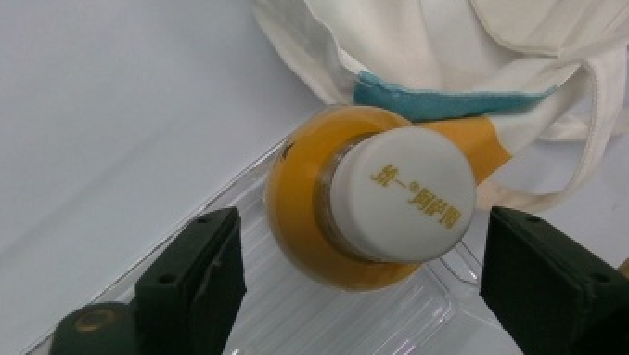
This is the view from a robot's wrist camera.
What gripper opening do I need for the white cap? I'd say 0.031 m.
What's the distance to the white cap from the camera position? Somewhere near 0.086 m.
How distant is the bag at (429,52) from the white cap at (401,183)? About 0.131 m, straight-line.
